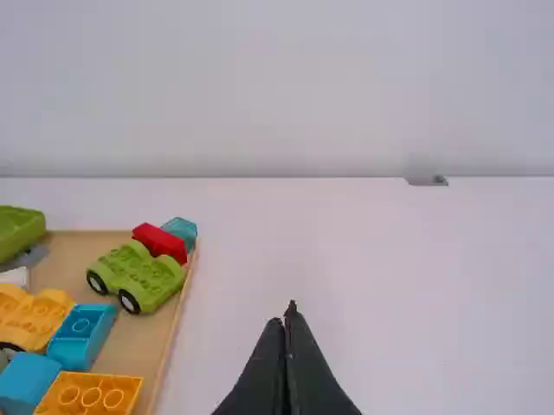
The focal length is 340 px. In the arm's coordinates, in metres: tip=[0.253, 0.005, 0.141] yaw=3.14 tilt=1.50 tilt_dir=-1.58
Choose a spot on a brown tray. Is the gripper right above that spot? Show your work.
Brown tray: pixel (80, 247)
Going straight down, the gripper lands: below the image
Error right in the image ≈ -0.247 m
Error up in the image ≈ 0.266 m
Image right, in the arm's axes = (cos(yaw), sin(yaw)) = (cos(3.14), sin(3.14)) = (-1.000, 0.002)
Image up, in the arm's axes = (-sin(yaw), cos(yaw)) = (-0.002, -1.000)
Move = error right × image right + error up × image up = -0.247 × (-1.000, 0.002) + 0.266 × (-0.002, -1.000) = (0.246, -0.266) m
Target = tip + move = (0.253, 0.005) + (0.246, -0.266) = (0.499, -0.261) m
Distance to move = √(0.246² + (-0.266)²) = 0.362 m
Lined up (within 0.02 m)? 0.362 ≥ 0.02, so no
